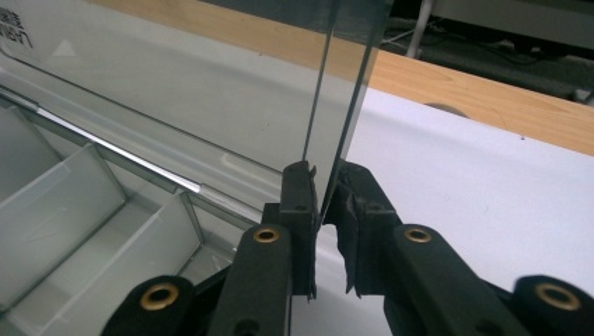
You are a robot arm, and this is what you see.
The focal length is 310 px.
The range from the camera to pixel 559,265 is 143 mm.
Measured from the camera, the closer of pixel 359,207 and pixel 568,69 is pixel 359,207.
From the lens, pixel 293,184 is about 89 mm away.
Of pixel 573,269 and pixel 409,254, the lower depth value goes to pixel 409,254.
